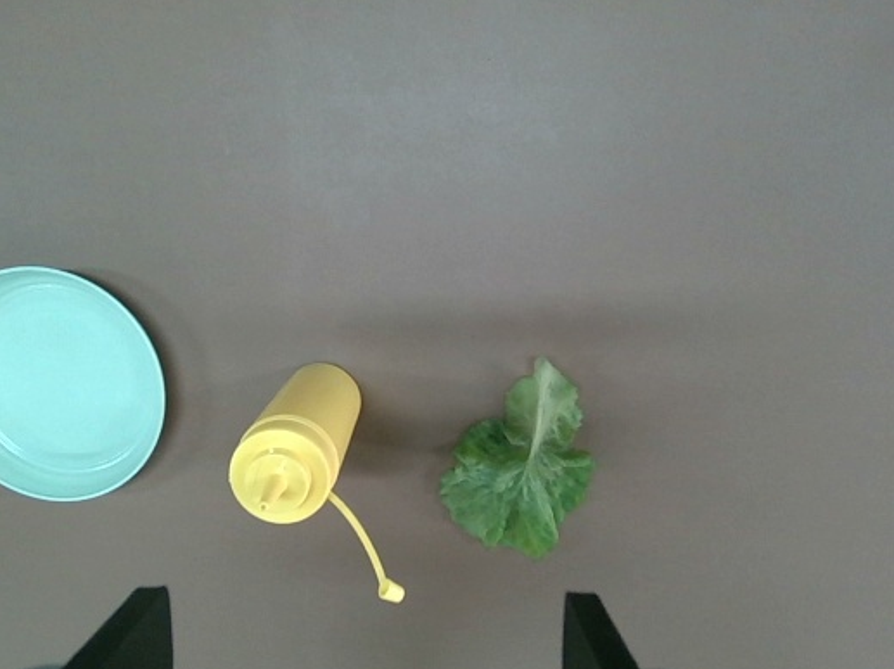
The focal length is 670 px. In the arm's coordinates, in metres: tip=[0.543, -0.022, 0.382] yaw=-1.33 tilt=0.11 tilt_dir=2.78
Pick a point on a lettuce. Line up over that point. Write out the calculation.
Lettuce: pixel (521, 467)
Spot straight below the gripper: (429, 339)
Offset right in the image ≈ 0.074 m
Offset up in the image ≈ -0.104 m
Image right, in the arm's axes = (cos(yaw), sin(yaw)) = (cos(-1.33), sin(-1.33)) = (0.238, -0.971)
Image up, in the arm's axes = (-sin(yaw), cos(yaw)) = (0.971, 0.238)
Move = offset right × image right + offset up × image up = 0.074 × (0.238, -0.971) + (-0.104) × (0.971, 0.238) = (-0.083, -0.097) m
Goal = tip + move = (0.543, -0.022) + (-0.083, -0.097) = (0.460, -0.119) m
Distance to move = √((-0.083)² + (-0.097)²) = 0.128 m
Already lined up (within 0.02 m)? 0.128 ≥ 0.02, so no
